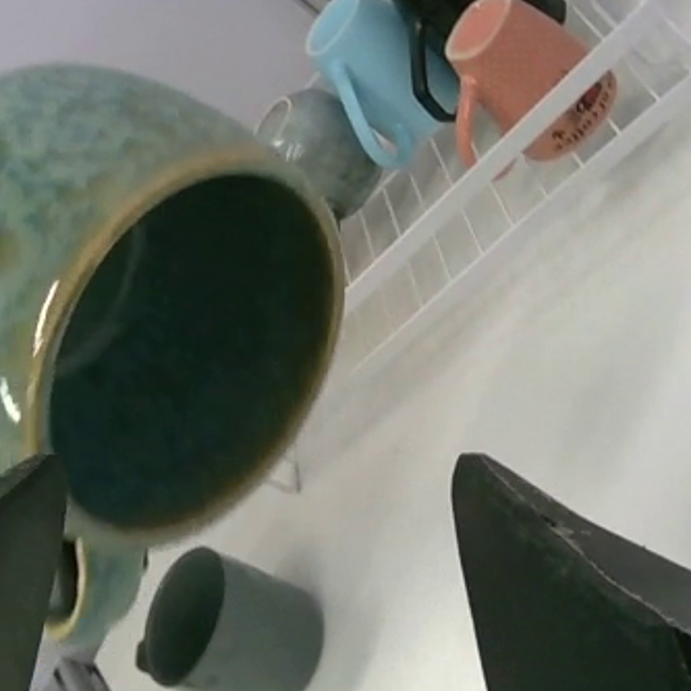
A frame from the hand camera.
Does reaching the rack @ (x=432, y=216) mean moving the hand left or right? Right.
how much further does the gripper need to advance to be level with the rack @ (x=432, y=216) 28.2 cm in the pointing direction.
